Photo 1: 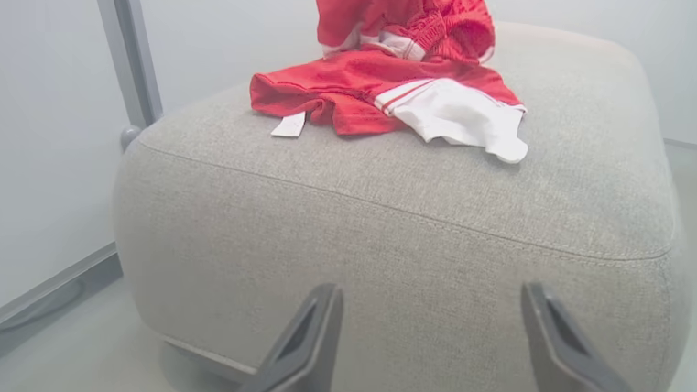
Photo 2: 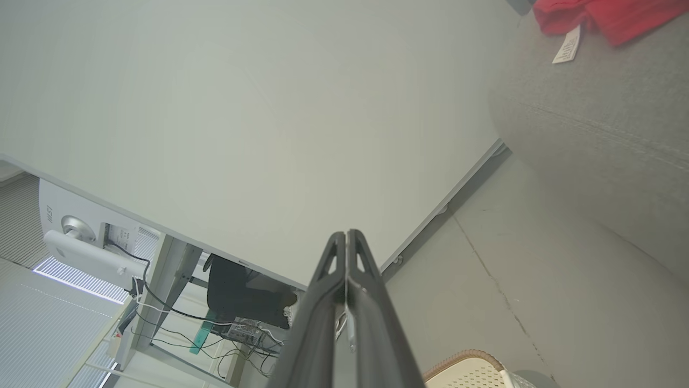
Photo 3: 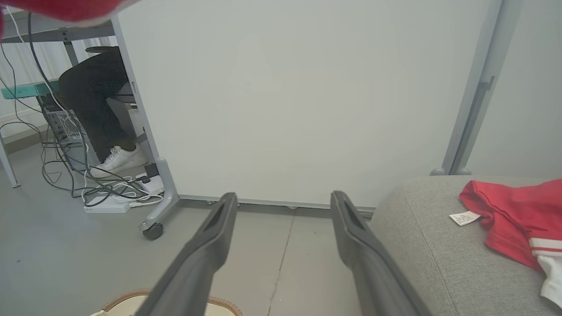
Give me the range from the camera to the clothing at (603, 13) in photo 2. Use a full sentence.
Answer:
The clothing at (603, 13) in photo 2 sits 18.7 cm from the camera.
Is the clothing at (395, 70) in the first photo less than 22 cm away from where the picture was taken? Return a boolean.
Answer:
false
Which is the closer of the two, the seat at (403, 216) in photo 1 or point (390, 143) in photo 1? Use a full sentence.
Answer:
Of the seat at (403, 216) in photo 1 and point (390, 143) in photo 1, nearest the camera position is the seat at (403, 216) in photo 1.
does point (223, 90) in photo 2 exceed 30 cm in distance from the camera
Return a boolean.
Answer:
true
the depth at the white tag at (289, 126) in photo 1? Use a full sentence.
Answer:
The estimated depth of the white tag at (289, 126) in photo 1 from the camera is 44.0 cm.
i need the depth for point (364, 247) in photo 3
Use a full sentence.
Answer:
The depth of point (364, 247) in photo 3 is 7.3 cm.
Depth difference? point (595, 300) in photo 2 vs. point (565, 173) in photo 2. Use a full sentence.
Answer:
Taking point (565, 173) in photo 2 as the reference, point (595, 300) in photo 2 is farther away by 15.4 cm.
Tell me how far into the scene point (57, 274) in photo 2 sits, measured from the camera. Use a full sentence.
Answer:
In camera coordinates, point (57, 274) in photo 2 has a depth of 226.4 cm.
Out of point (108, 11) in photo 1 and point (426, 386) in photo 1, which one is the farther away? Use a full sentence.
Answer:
Given point (108, 11) in photo 1 and point (426, 386) in photo 1, the farther one from the lens is point (108, 11) in photo 1.
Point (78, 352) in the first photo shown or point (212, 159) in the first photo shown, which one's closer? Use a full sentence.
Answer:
Weighing point (212, 159) in the first photo shown against point (78, 352) in the first photo shown for camera distance, the nearer is point (212, 159) in the first photo shown.
